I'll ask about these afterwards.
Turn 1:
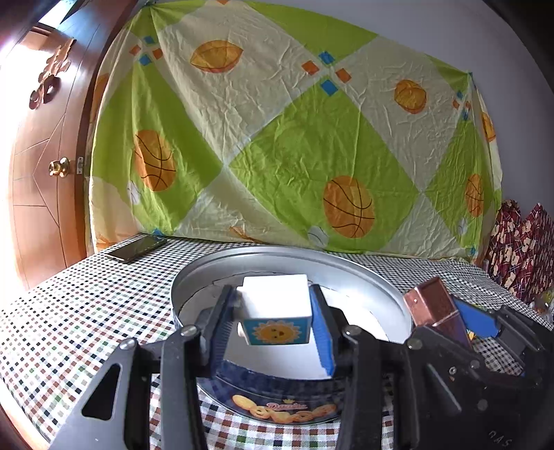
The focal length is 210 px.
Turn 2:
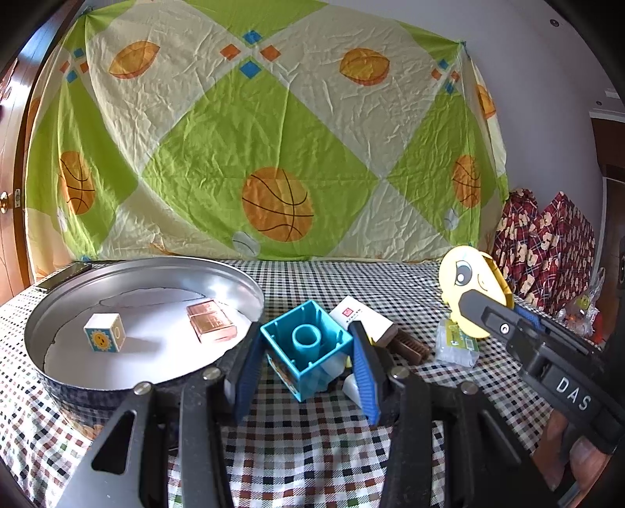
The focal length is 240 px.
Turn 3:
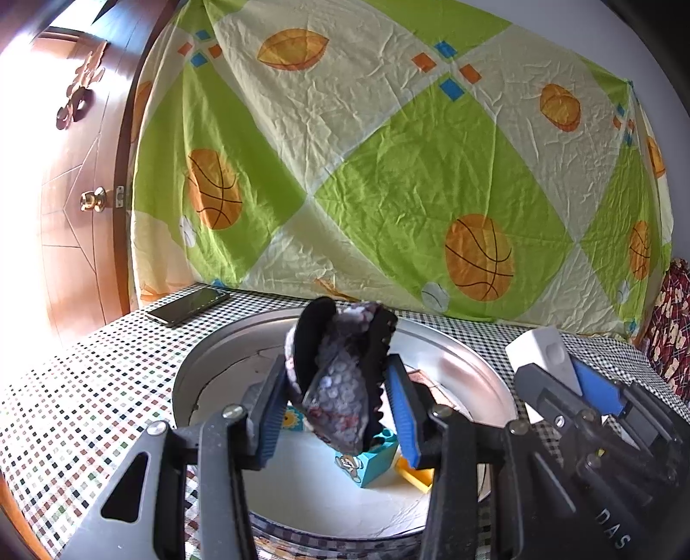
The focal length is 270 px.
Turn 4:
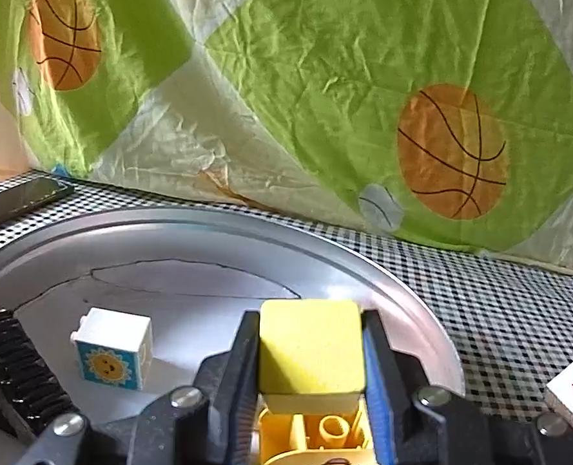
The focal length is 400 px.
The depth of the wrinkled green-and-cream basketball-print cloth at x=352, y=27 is fifteen inches.
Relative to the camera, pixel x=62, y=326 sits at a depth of nine inches.
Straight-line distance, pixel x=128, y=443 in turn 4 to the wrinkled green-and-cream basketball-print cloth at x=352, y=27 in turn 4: sixteen inches.
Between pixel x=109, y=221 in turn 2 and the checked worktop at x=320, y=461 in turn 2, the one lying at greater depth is pixel x=109, y=221 in turn 2.
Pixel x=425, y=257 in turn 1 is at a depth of twenty-two inches.
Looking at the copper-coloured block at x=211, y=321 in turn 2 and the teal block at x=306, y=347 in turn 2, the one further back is the copper-coloured block.
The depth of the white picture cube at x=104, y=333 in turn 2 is seven inches.
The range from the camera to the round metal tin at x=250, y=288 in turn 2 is ten inches.
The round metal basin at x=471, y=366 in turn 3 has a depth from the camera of nine inches.
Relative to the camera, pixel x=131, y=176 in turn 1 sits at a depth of eighteen inches.
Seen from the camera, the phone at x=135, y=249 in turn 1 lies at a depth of sixteen inches.
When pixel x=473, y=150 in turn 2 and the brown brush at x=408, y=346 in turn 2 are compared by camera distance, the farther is pixel x=473, y=150 in turn 2.
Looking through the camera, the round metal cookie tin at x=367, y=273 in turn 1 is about eleven inches away.
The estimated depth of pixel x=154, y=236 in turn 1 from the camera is twenty inches.
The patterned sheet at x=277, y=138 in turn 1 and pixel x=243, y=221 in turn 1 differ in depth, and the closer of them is the patterned sheet at x=277, y=138 in turn 1.
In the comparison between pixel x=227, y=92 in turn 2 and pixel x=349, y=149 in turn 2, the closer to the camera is pixel x=227, y=92 in turn 2.
